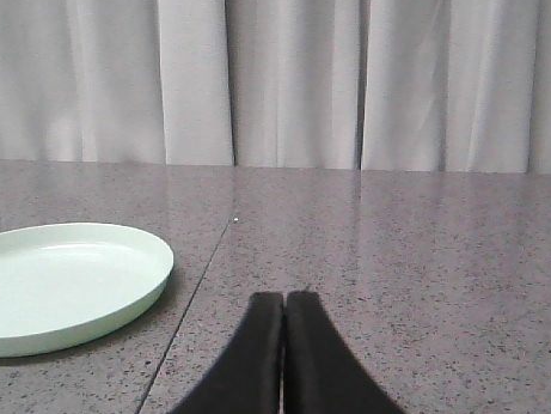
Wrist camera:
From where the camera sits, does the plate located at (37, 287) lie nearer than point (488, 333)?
No
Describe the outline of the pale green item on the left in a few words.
Round, with a raised rim
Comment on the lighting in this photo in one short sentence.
The lighting is soft and even, with no harsh shadows.
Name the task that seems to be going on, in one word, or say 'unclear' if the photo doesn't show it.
Unclear
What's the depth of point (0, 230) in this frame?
The camera's distance to point (0, 230) comes out to 575 millimetres.
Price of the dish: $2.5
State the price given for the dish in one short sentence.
The dish costs $2.5.
